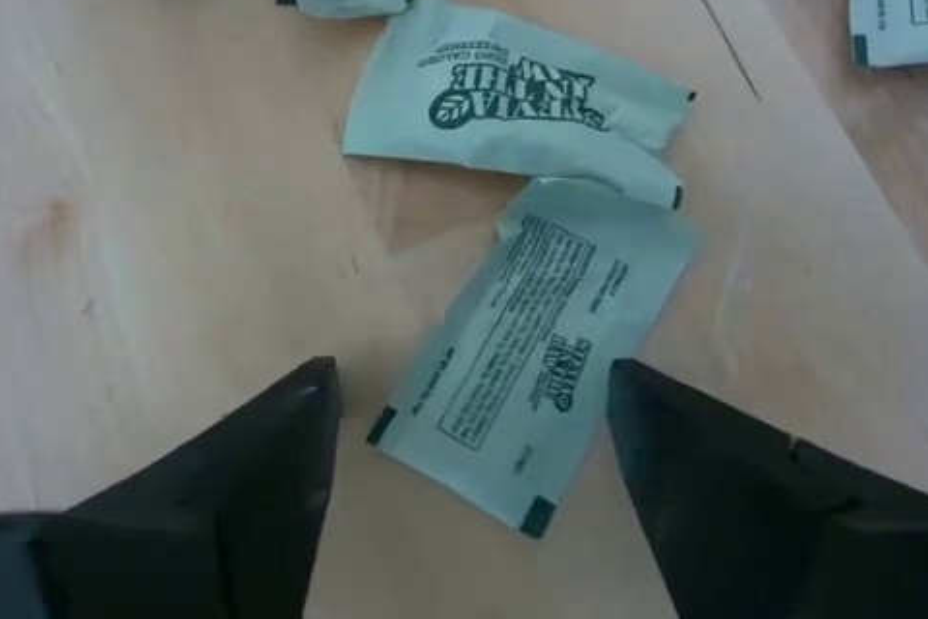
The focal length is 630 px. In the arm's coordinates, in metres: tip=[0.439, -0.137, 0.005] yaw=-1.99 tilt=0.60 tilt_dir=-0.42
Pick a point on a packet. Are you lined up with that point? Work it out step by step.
Packet: pixel (497, 407)
Spot straight below the gripper: (477, 386)
Gap right in the picture ~ 0.003 m
Gap up in the picture ~ -0.004 m
Picture right, in the arm's axes = (cos(yaw), sin(yaw)) = (cos(-1.99), sin(-1.99)) = (-0.407, -0.913)
Picture up, in the arm's axes = (-sin(yaw), cos(yaw)) = (0.913, -0.407)
Move = gap right * picture right + gap up * picture up = 0.003 * (-0.407, -0.913) + (-0.004) * (0.913, -0.407) = (-0.005, -0.001) m
New position = tip + move = (0.439, -0.137) + (-0.005, -0.001) = (0.434, -0.138) m
Distance to move = sqrt((-0.005)**2 + (-0.001)**2) = 0.005 m
Lined up (within 0.02 m)? 0.005 < 0.02, so yes
